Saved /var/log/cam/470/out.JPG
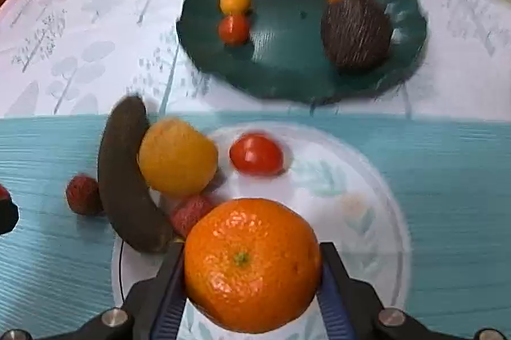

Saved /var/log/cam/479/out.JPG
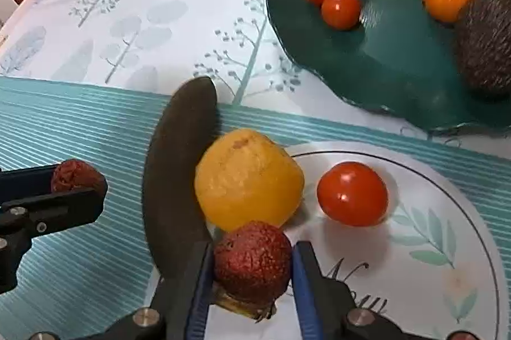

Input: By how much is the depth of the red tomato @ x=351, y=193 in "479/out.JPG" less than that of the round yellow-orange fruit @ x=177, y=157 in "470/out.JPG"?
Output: 5.0 centimeters
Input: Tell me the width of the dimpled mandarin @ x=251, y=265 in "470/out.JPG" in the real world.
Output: approx. 4.3 centimeters
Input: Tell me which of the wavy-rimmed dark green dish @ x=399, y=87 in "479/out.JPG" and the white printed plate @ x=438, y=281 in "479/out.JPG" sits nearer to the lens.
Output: the white printed plate
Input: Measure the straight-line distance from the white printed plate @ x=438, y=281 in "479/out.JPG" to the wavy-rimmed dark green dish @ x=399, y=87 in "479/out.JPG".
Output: approx. 11.9 centimeters
